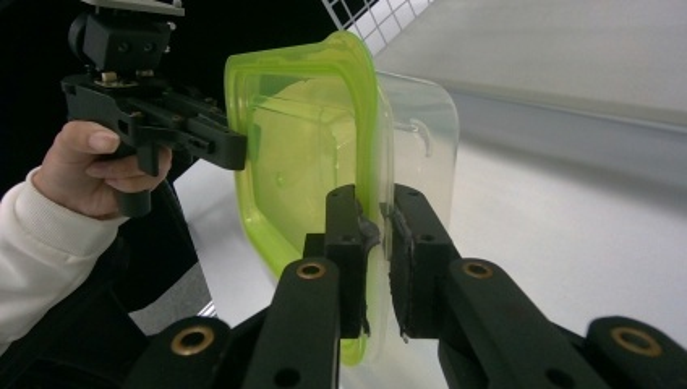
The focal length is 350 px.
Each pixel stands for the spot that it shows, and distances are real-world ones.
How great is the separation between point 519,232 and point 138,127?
8.92 inches

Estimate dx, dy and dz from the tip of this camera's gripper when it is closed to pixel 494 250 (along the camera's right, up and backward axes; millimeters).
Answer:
(75, -25, -82)

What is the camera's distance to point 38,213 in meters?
0.277

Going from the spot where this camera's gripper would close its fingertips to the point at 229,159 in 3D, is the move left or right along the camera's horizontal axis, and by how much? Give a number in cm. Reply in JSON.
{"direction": "left", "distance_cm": 8.0}

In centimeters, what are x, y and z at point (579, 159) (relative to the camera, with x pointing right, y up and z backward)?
(13.6, 2.0, -20.1)

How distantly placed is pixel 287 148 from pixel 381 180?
0.108 m

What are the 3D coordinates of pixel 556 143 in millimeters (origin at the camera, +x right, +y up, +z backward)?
(132, 31, -216)

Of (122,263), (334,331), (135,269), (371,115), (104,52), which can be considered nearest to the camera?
(334,331)

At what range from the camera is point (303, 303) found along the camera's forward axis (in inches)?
2.40

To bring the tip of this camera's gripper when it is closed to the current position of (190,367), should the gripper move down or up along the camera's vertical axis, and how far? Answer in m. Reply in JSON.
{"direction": "down", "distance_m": 0.018}

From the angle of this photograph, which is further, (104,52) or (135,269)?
(135,269)

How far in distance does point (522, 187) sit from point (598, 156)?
0.138ft

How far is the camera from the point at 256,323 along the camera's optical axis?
64 mm

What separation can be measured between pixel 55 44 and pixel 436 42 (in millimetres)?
1016

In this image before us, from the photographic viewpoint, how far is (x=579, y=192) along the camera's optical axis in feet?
0.619

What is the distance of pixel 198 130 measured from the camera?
21.8 cm

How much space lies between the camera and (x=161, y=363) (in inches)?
1.96

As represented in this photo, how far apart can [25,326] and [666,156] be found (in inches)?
19.89

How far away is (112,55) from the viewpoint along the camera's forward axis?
0.231 m

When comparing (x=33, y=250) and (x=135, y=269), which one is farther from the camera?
(x=135, y=269)

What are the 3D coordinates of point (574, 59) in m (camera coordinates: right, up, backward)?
(0.154, 0.090, -0.232)

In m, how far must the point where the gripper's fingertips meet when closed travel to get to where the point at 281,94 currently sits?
0.098

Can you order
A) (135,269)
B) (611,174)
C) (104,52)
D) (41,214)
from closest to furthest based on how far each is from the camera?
(611,174), (104,52), (41,214), (135,269)

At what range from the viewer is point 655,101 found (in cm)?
18.2

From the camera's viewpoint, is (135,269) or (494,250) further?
(135,269)

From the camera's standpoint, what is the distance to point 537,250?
18.2 centimetres

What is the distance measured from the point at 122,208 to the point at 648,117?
1.190 feet
